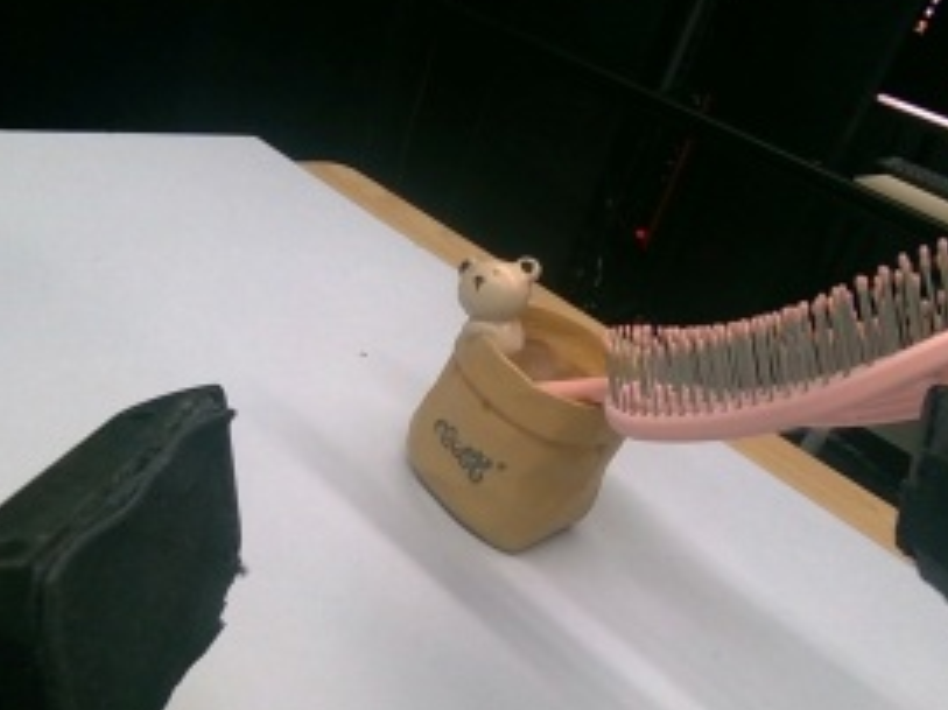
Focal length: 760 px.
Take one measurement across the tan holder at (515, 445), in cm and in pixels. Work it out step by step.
Actual size ≈ 9.9 cm
Edges: (464, 524), (583, 326)
Size in pixels = √((583 - 464)² + (524 - 326)²) = 231 px
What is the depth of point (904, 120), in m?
1.42
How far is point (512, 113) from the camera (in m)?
1.55
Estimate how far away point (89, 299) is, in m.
0.36
